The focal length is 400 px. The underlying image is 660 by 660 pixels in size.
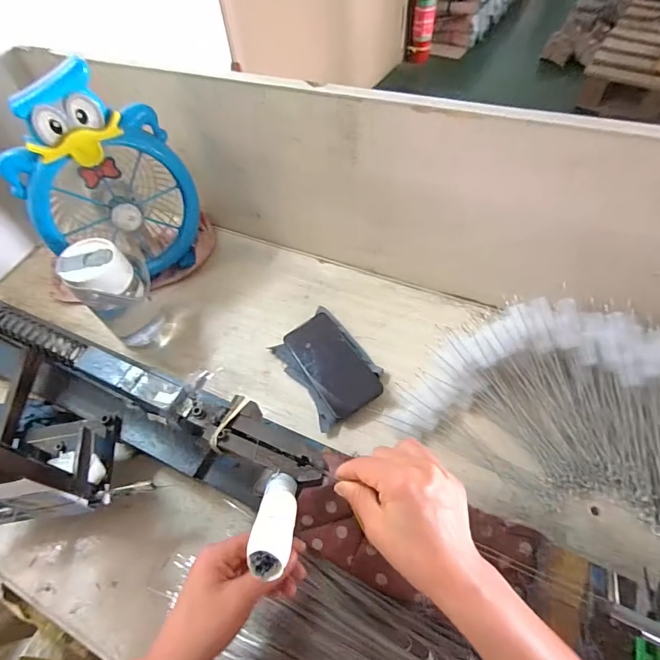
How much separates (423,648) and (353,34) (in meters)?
2.459

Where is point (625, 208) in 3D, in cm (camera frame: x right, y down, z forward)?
(31.9, -12.9, 44.9)

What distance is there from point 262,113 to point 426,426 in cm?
46.9

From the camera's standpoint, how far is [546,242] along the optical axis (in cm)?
51.2

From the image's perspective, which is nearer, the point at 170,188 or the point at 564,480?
the point at 564,480

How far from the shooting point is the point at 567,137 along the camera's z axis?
17.08 inches

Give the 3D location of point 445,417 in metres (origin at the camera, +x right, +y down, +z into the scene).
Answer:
(0.148, 0.115, 0.512)

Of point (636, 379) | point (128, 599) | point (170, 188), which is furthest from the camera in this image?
point (170, 188)

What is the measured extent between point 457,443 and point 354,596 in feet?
0.715

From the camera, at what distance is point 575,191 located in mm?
464

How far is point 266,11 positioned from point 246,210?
166.2 centimetres

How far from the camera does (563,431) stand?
47.9cm

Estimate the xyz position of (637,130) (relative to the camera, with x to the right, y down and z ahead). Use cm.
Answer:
(29.6, -19.0, 40.7)

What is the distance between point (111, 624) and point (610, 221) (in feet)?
2.357

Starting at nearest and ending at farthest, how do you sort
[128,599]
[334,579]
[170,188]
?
1. [334,579]
2. [128,599]
3. [170,188]

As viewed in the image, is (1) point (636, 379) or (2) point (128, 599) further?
(1) point (636, 379)

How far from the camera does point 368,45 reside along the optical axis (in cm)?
222.1

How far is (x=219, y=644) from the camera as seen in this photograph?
0.279 metres

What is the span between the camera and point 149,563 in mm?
449

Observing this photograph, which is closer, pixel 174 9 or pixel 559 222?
pixel 559 222

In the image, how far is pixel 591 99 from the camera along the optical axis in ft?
7.530

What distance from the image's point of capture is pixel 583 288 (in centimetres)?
52.1

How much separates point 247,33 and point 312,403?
1987 millimetres
